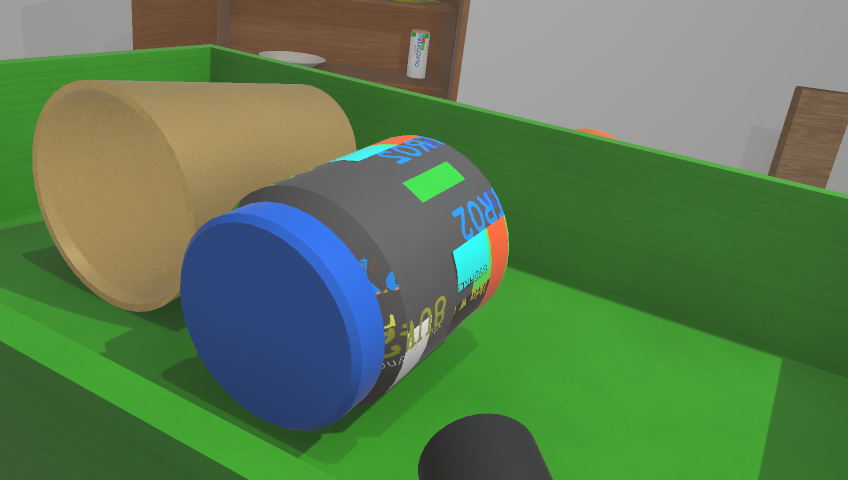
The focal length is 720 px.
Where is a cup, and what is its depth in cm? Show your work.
Pixel: (134, 180)
Edges: (56, 244), (252, 83)
Apparent size = √((252 - 56)² + (244 - 83)²) = 254 px
True size ≈ 10.1 cm
Depth = focal length × true size / apparent size = 720 × 10.1 / 254 = 28.6 cm
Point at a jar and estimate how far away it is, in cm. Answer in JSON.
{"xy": [342, 278], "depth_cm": 19.0}
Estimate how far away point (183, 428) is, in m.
0.109
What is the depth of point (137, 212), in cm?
31.3
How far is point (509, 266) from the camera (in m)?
0.360
